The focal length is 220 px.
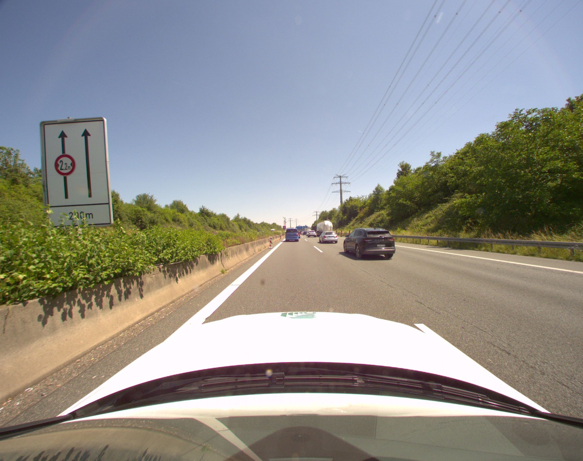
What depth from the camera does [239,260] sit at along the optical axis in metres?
10.5

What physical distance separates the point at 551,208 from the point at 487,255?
6.98 meters

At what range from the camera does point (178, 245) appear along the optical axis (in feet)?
17.7

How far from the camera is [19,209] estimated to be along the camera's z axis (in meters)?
20.2

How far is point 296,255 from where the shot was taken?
13.2 metres

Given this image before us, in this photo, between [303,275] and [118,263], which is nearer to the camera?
[118,263]

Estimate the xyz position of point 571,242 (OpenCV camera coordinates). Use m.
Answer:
(12.74, 0.61, 10.07)

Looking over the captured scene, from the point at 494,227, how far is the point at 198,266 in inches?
895

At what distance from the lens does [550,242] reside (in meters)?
10.9

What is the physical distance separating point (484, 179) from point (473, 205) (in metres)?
2.13

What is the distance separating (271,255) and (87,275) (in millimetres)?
10554

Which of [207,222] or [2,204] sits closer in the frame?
[2,204]

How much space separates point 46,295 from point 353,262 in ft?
30.8

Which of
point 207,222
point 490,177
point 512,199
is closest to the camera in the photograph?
point 512,199

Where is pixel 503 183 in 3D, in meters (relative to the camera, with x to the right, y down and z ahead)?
(14.93, -3.26, 15.66)

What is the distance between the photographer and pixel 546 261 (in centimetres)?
943

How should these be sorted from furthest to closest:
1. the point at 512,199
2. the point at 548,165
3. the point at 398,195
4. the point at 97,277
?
the point at 398,195
the point at 512,199
the point at 548,165
the point at 97,277

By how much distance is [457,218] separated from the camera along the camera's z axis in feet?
75.8

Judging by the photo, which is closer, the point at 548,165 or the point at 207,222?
the point at 548,165

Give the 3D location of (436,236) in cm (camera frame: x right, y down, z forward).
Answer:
(1464, 72, 2267)

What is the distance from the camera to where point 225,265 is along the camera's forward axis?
8.55 metres

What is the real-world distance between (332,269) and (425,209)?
30558mm

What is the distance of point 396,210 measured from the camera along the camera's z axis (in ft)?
132
